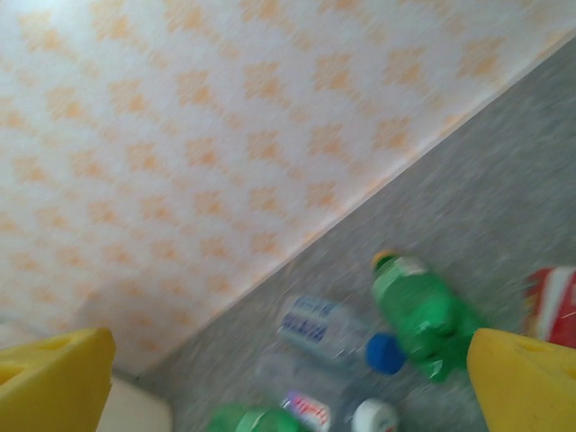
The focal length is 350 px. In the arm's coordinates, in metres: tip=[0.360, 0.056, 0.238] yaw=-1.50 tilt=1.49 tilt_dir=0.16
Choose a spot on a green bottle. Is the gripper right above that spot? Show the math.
Green bottle: pixel (418, 310)
Where the gripper would land: below the picture
Gap right in the picture ≈ -0.028 m
Gap up in the picture ≈ 0.119 m
Picture right, in the arm's axes = (cos(yaw), sin(yaw)) = (cos(-1.50), sin(-1.50)) = (0.071, -0.997)
Picture up, in the arm's axes = (-sin(yaw), cos(yaw)) = (0.997, 0.071)
Move = gap right * picture right + gap up * picture up = -0.028 * (0.071, -0.997) + 0.119 * (0.997, 0.071) = (0.117, 0.036) m
Goal = tip + move = (0.360, 0.056) + (0.117, 0.036) = (0.477, 0.092) m
Distance to move = sqrt(0.117^2 + 0.036^2) = 0.122 m
Lined up (within 0.02 m)? 0.122 >= 0.02, so no
